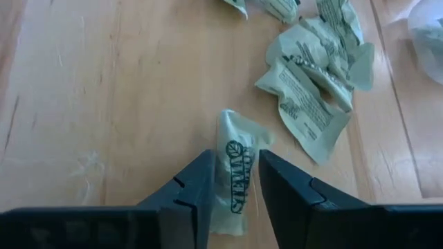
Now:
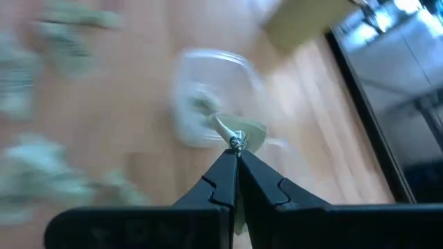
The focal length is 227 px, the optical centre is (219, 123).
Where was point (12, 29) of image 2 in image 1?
out of view
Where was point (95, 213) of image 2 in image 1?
on the gripper
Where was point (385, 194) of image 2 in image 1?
out of view
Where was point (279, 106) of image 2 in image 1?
out of view
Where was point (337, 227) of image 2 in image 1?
on the gripper
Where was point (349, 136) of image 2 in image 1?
out of view
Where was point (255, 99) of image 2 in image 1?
out of view
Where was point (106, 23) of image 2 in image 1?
out of view
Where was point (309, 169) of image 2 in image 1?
out of view
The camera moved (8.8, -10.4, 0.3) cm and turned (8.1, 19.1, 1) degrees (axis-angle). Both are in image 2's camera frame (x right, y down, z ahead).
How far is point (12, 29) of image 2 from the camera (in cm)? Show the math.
Match in image 1: out of view, so can't triangulate
Estimated depth ≈ 18.3 cm
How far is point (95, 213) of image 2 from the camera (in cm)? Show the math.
Match in image 1: it moves with the camera, so can't triangulate
Estimated depth ≈ 3.4 cm
